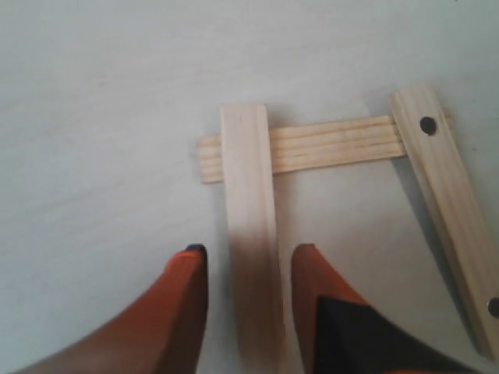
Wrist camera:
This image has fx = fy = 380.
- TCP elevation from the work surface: 2.0 cm.
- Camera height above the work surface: 14.2 cm.
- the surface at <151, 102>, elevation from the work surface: 0.0 cm.
